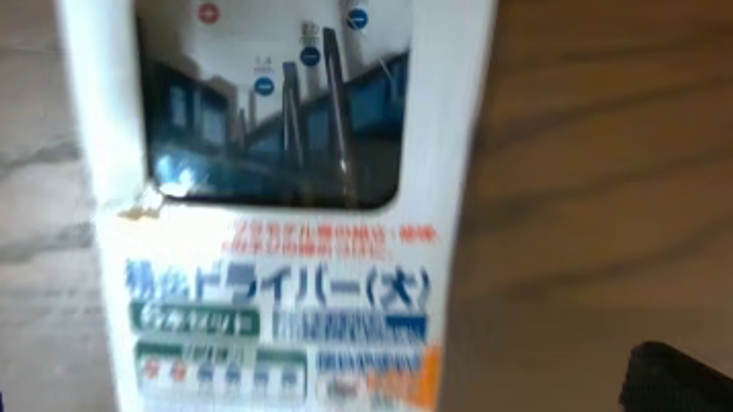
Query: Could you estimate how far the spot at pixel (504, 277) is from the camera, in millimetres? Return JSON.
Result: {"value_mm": 170}
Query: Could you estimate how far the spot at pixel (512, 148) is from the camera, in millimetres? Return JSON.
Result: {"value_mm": 153}
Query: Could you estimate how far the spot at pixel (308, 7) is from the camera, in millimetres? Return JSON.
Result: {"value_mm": 120}
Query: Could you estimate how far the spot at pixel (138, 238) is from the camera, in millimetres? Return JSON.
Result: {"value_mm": 133}
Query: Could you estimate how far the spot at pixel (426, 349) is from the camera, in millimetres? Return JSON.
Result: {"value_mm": 149}
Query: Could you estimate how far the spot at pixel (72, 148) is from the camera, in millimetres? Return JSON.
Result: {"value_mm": 146}
